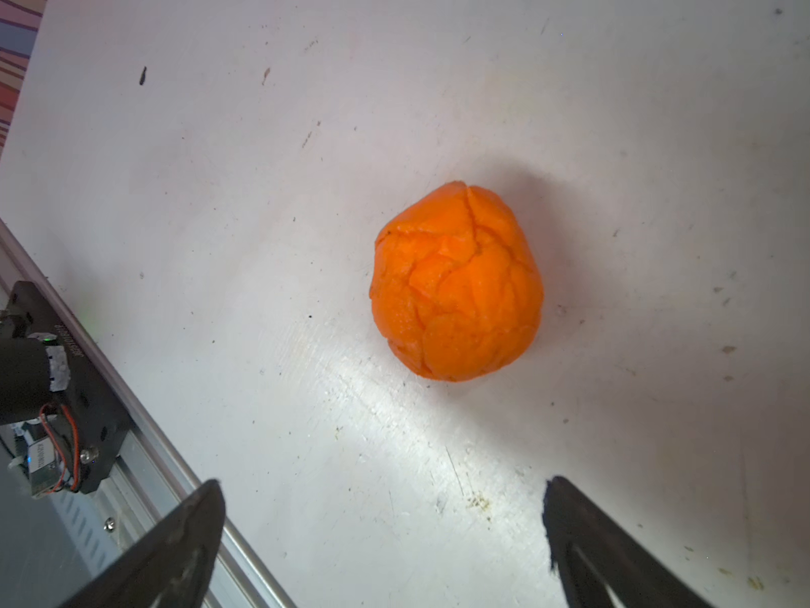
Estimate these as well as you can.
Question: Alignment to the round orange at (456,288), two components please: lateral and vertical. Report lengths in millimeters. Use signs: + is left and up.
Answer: -22, 43

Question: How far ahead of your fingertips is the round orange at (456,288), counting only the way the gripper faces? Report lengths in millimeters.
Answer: 39

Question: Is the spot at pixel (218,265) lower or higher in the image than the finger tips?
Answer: higher

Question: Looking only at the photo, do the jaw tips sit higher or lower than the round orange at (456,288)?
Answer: lower

